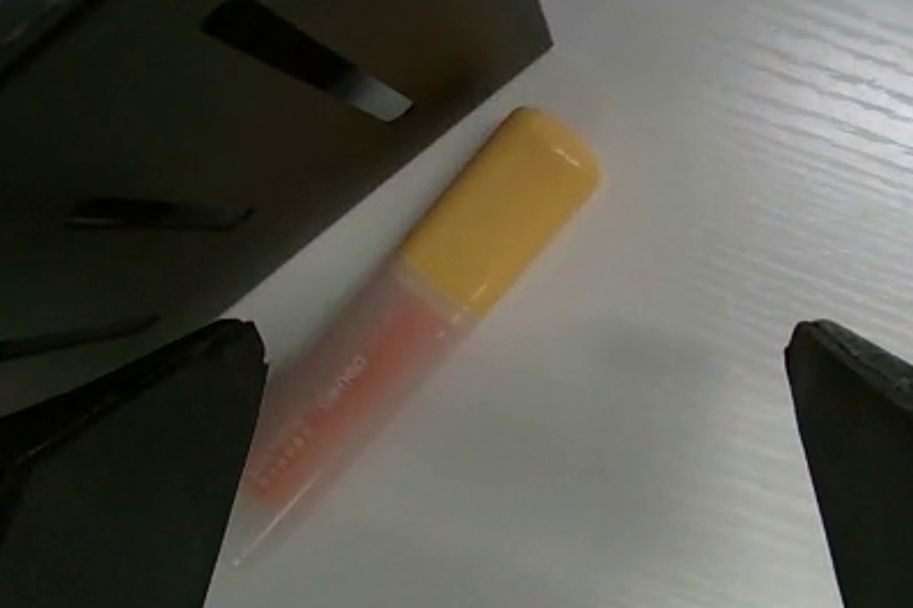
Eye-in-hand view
Question: Distance the end effector must still advance to draw even with the orange-capped marker seen at (x=533, y=175)?
Answer: 4.7 centimeters

Question: sideways move needed to align with the orange-capped marker seen at (x=533, y=175)?
Answer: right 0.1 centimeters

